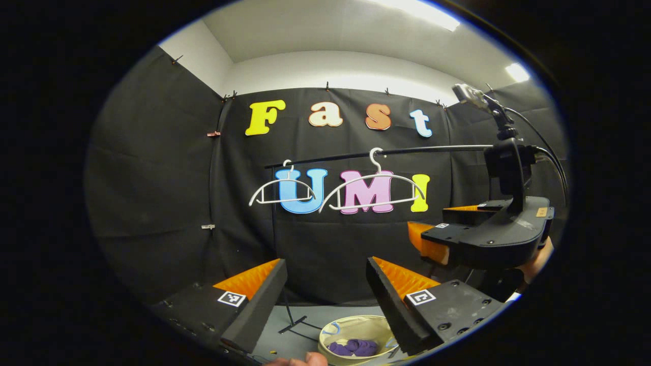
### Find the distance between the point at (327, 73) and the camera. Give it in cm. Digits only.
130.0

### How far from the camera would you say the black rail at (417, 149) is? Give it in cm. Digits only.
39.0

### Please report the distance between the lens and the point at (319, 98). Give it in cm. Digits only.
105.4

